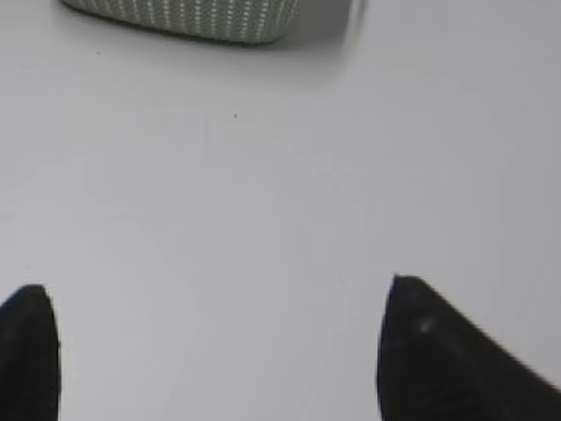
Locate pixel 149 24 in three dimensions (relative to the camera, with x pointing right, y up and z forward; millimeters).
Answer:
(-89, 127, 493)

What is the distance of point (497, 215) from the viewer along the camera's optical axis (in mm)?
441

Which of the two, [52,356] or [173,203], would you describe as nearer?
[52,356]

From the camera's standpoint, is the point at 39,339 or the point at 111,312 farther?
the point at 111,312

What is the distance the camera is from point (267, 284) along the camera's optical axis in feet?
1.30

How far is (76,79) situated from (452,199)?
0.25 m

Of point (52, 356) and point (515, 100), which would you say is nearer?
point (52, 356)

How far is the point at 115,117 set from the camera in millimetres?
452

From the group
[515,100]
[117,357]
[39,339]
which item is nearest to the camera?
[39,339]

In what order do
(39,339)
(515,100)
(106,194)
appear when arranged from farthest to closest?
(515,100), (106,194), (39,339)

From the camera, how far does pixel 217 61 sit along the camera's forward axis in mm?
491

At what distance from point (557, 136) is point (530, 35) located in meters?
0.10

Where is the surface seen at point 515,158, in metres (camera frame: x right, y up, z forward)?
(0.146, 0.032, 0.470)

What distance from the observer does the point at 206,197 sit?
16.70 inches

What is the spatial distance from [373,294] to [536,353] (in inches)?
3.39

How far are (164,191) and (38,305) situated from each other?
320 millimetres

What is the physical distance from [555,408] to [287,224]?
336 mm

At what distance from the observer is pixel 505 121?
0.49m

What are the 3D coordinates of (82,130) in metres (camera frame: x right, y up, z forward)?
(-0.121, 0.049, 0.442)

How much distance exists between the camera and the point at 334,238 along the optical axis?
0.42 meters

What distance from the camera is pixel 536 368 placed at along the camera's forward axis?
0.39 meters

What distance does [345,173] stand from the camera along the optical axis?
0.45 meters

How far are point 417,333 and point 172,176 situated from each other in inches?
13.32
